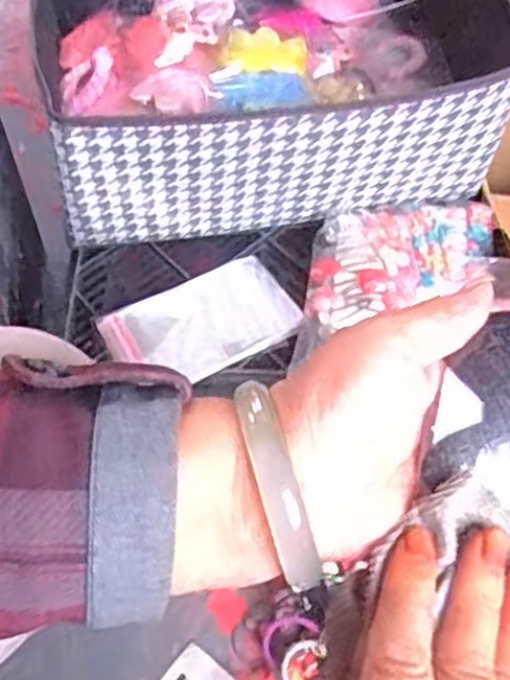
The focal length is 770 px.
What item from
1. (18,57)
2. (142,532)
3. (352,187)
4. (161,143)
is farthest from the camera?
(18,57)

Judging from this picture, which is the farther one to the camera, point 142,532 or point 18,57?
point 18,57

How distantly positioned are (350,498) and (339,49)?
0.636 m

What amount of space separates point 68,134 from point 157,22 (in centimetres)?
24.7

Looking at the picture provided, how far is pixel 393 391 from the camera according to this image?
27.9cm

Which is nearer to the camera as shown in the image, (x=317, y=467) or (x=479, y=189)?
(x=317, y=467)

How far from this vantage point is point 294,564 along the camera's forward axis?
28.2 centimetres

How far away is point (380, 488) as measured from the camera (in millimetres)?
282

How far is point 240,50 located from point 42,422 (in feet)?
1.883

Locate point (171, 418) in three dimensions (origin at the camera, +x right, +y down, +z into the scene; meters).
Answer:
(-0.029, 0.027, 0.276)

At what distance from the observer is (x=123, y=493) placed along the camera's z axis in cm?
26.1

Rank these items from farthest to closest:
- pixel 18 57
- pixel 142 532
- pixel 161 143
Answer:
pixel 18 57, pixel 161 143, pixel 142 532

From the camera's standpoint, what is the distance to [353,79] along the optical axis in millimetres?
768

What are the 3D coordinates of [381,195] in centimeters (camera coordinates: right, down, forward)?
(12.3, -14.0, 74.2)

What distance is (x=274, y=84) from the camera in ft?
2.376

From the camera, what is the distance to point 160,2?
0.789 m

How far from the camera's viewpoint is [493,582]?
0.270 metres

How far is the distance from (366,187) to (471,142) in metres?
0.102

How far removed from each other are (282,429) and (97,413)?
0.214 feet

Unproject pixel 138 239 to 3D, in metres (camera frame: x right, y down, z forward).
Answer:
(-0.112, -0.096, 0.729)

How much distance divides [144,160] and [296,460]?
1.326 ft

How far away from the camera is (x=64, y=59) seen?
2.504 feet

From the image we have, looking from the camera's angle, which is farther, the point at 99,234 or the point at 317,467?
the point at 99,234
